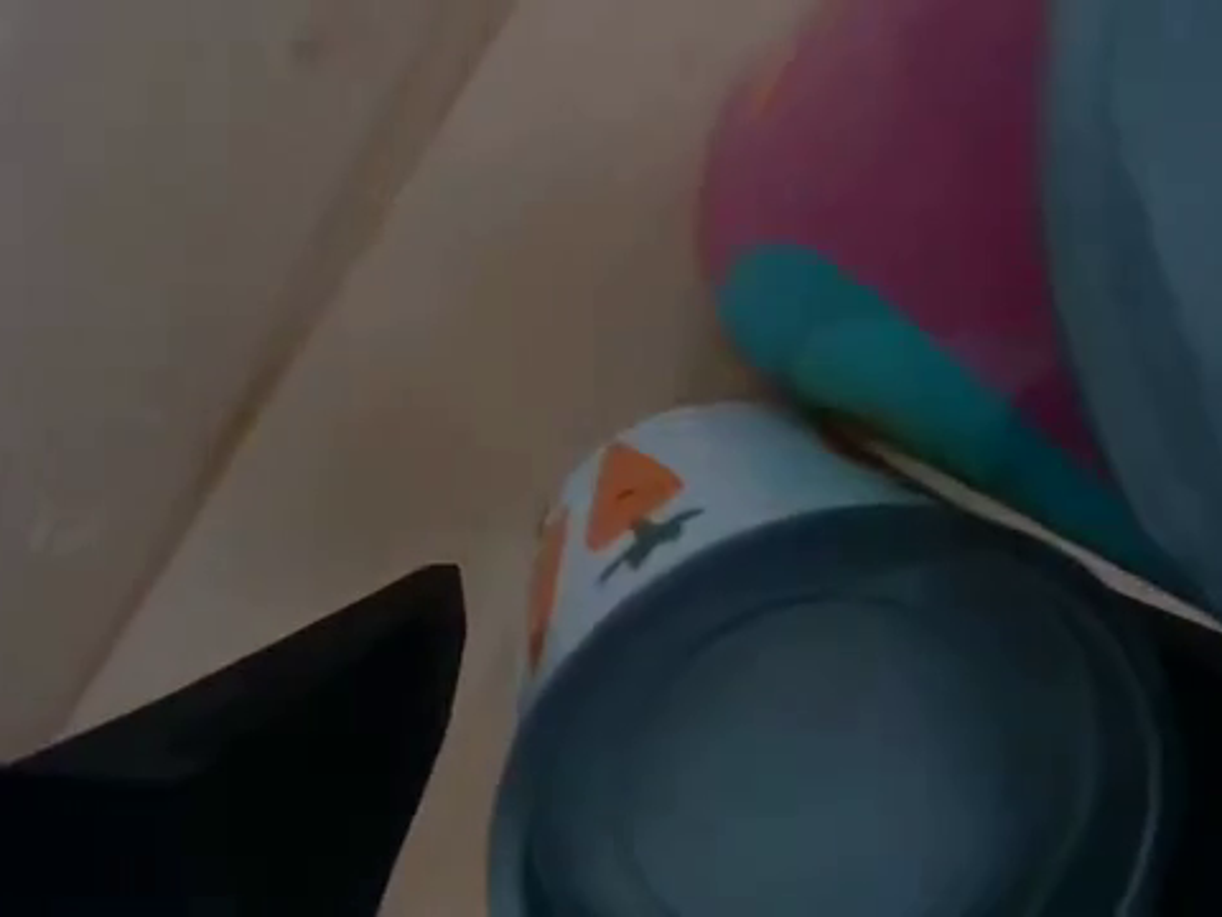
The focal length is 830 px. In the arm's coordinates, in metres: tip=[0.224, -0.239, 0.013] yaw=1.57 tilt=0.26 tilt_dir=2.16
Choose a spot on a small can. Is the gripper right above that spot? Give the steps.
Small can: at (828, 729)
Spot straight below the gripper: (756, 609)
Error right in the image: about -0.003 m
Error up in the image: about 0.000 m
Image right, in the arm's axes = (cos(yaw), sin(yaw)) = (cos(1.57), sin(1.57)) = (0.001, 1.000)
Image up, in the arm's axes = (-sin(yaw), cos(yaw)) = (-1.000, 0.001)
Move = error right * image right + error up * image up = -0.003 * (0.001, 1.000) + 0.000 * (-1.000, 0.001) = (0.000, -0.003) m
Target = tip + move = (0.224, -0.239) + (0.000, -0.003) = (0.224, -0.242) m
Length of the move = sqrt(0.000^2 + (-0.003)^2) = 0.003 m
Lined up (within 0.02 m)? 0.003 < 0.02, so yes
